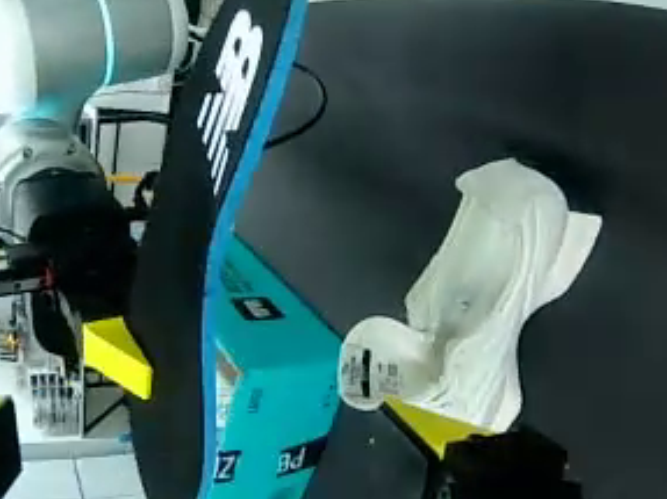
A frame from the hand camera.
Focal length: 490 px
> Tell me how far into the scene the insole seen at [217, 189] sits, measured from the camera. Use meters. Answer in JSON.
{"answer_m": 0.141}
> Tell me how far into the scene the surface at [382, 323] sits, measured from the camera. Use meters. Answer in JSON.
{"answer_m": 0.353}
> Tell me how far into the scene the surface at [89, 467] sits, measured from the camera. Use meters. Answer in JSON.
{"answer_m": 2.968}
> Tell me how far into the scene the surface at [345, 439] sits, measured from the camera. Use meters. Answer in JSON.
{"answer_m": 0.592}
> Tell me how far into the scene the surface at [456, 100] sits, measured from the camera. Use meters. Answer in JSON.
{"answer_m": 0.453}
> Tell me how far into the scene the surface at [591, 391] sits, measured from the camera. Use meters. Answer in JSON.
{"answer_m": 0.339}
